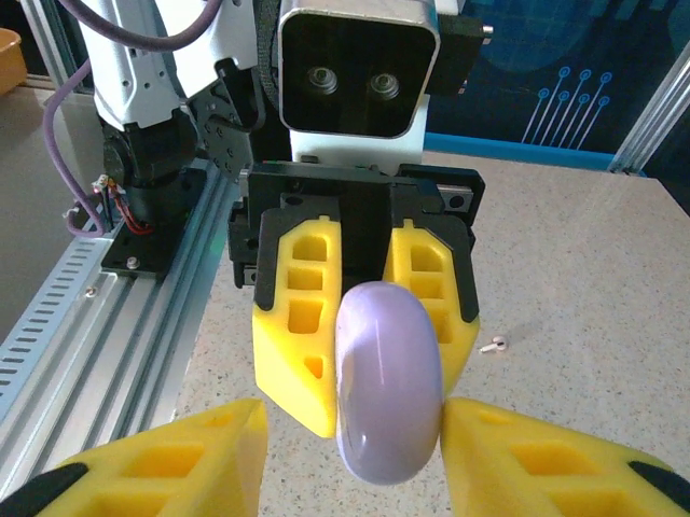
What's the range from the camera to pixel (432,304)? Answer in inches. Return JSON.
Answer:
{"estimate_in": 5.0}
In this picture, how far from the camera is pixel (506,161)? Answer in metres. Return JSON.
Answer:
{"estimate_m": 0.729}
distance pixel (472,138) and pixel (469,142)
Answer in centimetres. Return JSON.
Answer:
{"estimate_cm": 1.9}
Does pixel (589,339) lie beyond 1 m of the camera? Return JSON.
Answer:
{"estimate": false}
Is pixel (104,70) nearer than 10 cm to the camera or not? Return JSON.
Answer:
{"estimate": false}
